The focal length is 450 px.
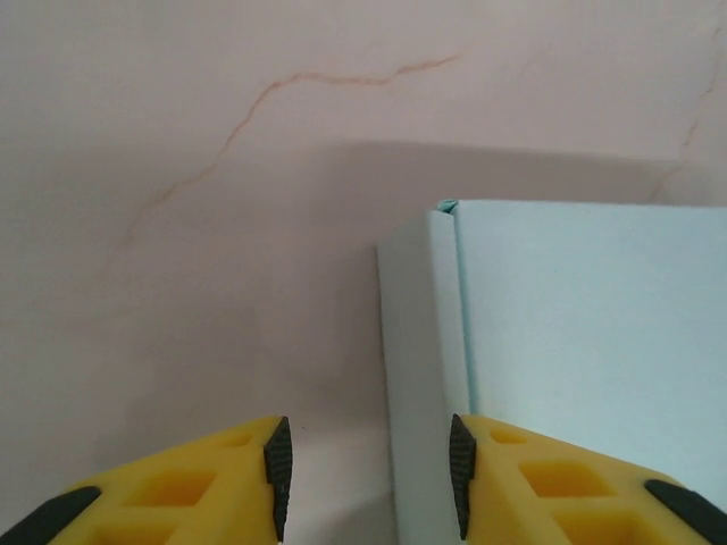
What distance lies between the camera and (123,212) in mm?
117

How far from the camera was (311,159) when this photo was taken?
137mm

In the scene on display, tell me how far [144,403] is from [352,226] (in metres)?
0.075

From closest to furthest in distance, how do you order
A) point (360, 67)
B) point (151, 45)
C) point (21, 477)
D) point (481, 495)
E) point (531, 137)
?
point (481, 495) < point (21, 477) < point (151, 45) < point (360, 67) < point (531, 137)

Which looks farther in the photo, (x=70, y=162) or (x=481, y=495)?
(x=70, y=162)

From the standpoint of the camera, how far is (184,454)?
2.91 inches

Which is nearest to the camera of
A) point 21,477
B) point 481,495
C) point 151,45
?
point 481,495

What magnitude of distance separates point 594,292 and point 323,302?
72 mm

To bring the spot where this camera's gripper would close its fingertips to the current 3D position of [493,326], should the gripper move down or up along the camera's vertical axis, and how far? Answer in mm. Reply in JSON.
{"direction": "up", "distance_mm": 23}

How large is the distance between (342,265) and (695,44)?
0.206 meters

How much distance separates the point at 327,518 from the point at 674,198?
186mm

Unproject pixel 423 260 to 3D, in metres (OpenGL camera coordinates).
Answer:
(0.015, 0.003, -0.110)

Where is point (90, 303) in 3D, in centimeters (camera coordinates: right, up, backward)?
(-6.9, -0.8, -11.2)

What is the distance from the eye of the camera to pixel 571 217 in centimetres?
10.9

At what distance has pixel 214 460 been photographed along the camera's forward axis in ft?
0.236

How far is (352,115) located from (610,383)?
106 mm

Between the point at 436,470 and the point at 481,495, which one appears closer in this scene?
the point at 481,495

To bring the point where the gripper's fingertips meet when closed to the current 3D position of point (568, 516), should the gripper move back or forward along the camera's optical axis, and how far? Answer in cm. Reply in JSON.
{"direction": "back", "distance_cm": 3.5}

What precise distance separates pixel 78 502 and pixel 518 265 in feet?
0.301

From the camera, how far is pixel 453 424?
0.090 meters

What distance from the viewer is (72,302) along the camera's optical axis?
4.34 inches

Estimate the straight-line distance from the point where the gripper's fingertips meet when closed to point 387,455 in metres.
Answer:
0.044

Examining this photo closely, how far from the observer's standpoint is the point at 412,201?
5.77 inches

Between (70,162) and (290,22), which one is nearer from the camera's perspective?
(70,162)

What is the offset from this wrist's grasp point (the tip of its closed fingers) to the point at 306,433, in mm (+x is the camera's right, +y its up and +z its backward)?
(-18, -10, -32)

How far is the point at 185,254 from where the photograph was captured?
0.121 metres

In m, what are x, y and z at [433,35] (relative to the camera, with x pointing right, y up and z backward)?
(0.025, 0.084, -0.158)
